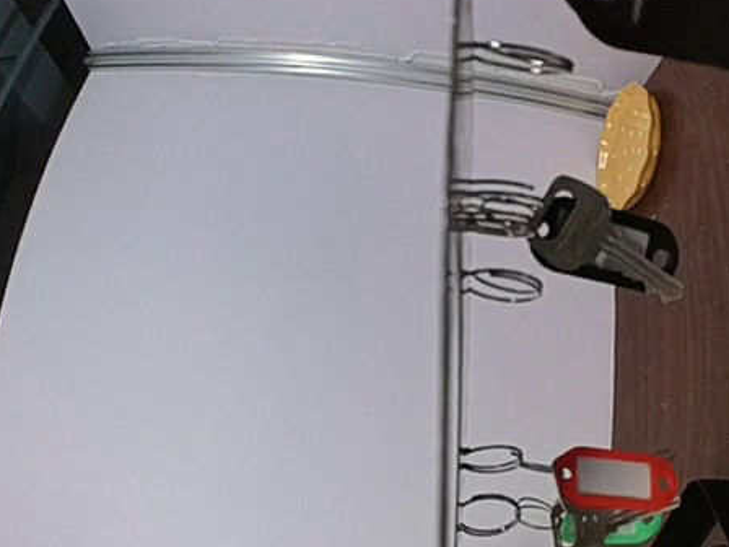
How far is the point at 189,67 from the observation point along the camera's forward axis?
0.883 meters

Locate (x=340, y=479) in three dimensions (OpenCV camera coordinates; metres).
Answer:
(-0.034, 0.260, 0.663)

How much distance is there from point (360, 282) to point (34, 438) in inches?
21.00

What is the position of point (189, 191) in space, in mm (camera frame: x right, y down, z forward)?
(-269, -128, 810)

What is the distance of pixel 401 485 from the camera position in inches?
25.87

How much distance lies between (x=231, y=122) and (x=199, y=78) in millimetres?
124

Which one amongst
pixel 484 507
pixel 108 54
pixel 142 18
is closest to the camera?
pixel 484 507

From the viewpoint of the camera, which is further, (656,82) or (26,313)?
(26,313)

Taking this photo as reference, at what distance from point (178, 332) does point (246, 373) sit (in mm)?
117

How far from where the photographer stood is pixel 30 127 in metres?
2.555

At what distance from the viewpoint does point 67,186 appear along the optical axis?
82.3 cm

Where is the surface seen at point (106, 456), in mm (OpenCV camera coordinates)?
(-364, 240, 675)

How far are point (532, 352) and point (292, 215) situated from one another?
0.391m

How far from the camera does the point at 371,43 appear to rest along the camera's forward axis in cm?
82.6

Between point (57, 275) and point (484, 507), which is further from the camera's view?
point (57, 275)

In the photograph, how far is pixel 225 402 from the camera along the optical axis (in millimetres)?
700

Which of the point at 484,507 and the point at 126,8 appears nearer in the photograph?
the point at 484,507

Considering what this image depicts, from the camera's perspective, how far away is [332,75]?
2.877 feet

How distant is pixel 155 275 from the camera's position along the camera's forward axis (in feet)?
2.506

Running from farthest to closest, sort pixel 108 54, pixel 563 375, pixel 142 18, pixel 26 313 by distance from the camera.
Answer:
pixel 108 54, pixel 142 18, pixel 26 313, pixel 563 375

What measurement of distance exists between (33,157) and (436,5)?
2996mm

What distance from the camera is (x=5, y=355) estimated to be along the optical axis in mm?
726

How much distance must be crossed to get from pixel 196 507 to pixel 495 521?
39.2cm
